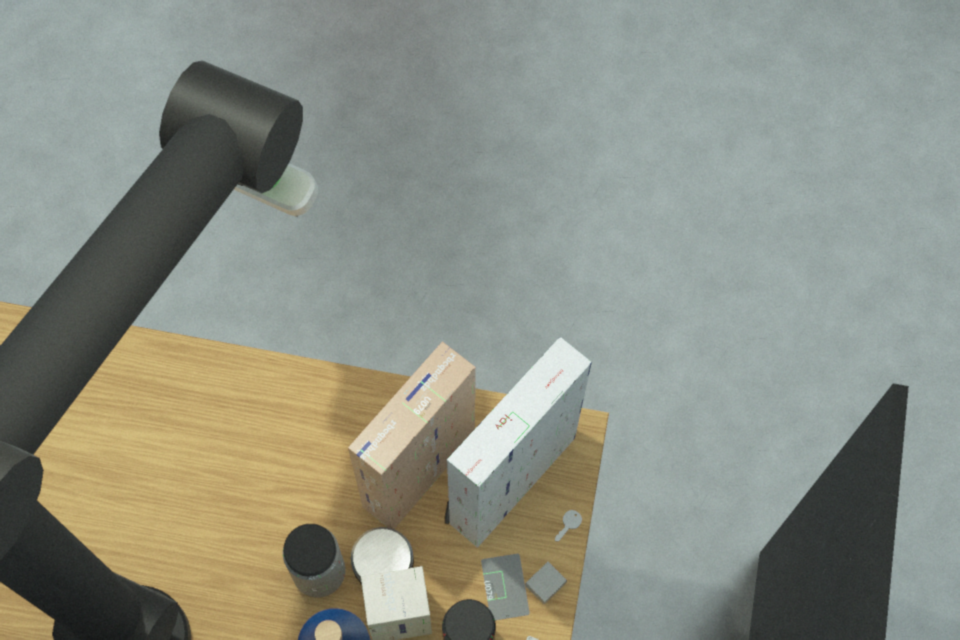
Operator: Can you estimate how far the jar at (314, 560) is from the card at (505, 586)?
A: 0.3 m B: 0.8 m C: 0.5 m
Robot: A
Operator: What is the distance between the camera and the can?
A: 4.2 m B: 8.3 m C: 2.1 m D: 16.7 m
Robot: C
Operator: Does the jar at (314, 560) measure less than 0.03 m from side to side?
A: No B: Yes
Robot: A
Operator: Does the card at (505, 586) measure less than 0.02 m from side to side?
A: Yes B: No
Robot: B
